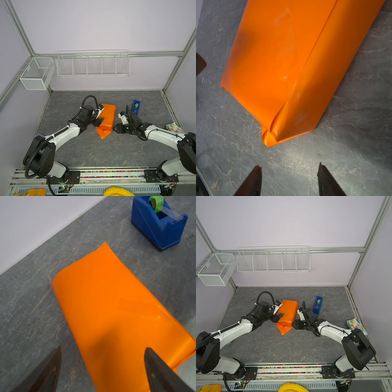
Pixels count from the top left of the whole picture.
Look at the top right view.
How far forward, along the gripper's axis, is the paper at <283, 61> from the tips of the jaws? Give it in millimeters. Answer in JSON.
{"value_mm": 52}
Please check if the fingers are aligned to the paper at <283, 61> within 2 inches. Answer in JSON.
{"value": false}
